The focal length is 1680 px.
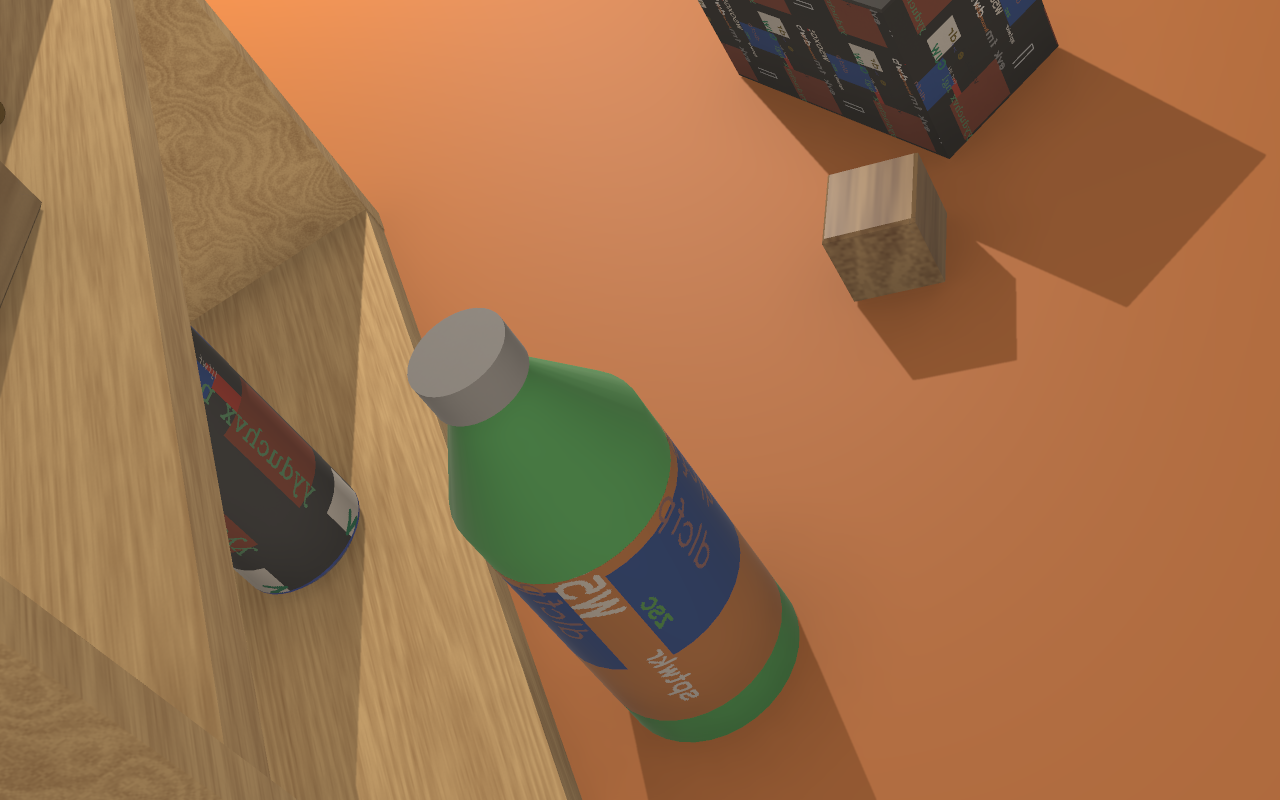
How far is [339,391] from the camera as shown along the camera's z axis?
2.316 ft

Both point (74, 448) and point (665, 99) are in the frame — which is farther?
point (665, 99)

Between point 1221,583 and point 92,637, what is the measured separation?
311 mm

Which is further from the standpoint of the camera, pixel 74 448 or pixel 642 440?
pixel 642 440

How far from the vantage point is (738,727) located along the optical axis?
53.0 cm

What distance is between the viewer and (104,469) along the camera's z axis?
1.313ft

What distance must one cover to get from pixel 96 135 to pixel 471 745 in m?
0.227

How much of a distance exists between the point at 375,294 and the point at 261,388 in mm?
64

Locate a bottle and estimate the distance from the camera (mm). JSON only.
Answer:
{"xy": [605, 531], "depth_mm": 458}

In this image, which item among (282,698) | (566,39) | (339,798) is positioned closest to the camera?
(339,798)

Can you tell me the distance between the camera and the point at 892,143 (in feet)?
2.188

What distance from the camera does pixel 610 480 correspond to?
455 millimetres

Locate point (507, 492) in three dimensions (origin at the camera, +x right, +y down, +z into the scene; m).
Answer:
(-0.036, 0.025, 0.453)

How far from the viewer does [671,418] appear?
0.629m

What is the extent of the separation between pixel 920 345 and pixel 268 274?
13.21 inches

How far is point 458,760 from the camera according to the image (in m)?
0.554

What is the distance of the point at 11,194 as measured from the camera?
0.486 meters

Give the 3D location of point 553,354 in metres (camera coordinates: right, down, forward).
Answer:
(-0.035, -0.018, 0.682)
